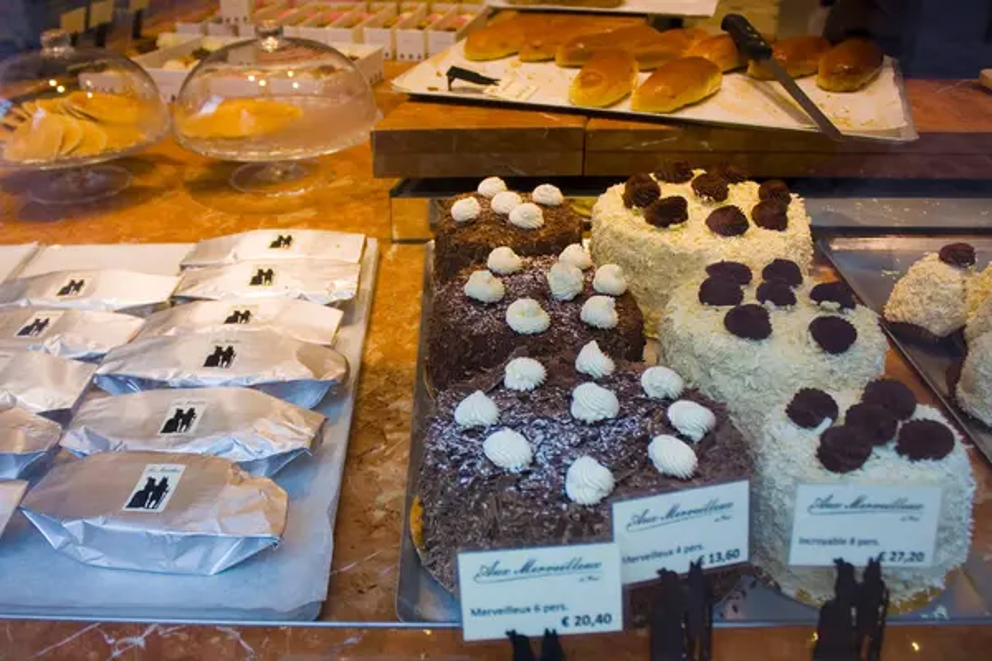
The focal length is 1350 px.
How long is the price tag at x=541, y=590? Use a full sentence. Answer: Based on the photo, the length of the price tag at x=541, y=590 is estimated at 10.4 centimetres.
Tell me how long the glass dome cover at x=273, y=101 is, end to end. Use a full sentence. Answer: A ruler laid along the glass dome cover at x=273, y=101 would read about 24.0 centimetres.
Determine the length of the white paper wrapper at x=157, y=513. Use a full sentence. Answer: At its longest, the white paper wrapper at x=157, y=513 measures roughly 19.6 centimetres.
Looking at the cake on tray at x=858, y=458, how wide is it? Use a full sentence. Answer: Width-wise, the cake on tray at x=858, y=458 comes in at 14.6 centimetres.
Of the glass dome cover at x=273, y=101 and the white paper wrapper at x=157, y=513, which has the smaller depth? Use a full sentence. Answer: Between the glass dome cover at x=273, y=101 and the white paper wrapper at x=157, y=513, the one more in the foreground is the white paper wrapper.
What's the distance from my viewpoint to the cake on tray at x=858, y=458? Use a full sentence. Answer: In camera coordinates, the cake on tray at x=858, y=458 has a depth of 92.7 centimetres.
